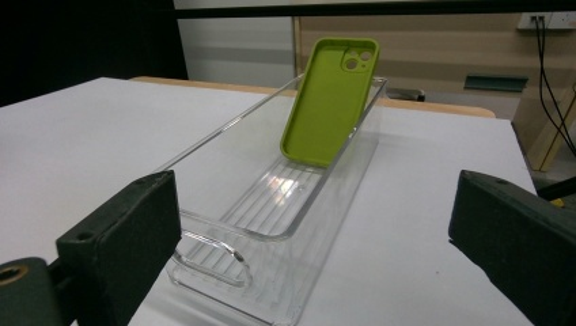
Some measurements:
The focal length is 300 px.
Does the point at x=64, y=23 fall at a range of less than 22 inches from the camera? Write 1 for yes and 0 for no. 0
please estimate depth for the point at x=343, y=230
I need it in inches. 8.9 inches
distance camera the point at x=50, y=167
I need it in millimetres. 336 millimetres
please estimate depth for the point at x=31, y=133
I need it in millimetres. 429 millimetres
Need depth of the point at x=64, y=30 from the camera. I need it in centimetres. 123.3 centimetres
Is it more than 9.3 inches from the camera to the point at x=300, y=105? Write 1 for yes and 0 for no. 1
